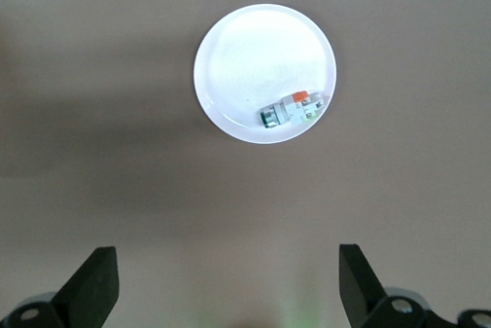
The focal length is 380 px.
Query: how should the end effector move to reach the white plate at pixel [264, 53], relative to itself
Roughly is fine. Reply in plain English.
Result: Move 3 cm right, 10 cm up and 34 cm forward.
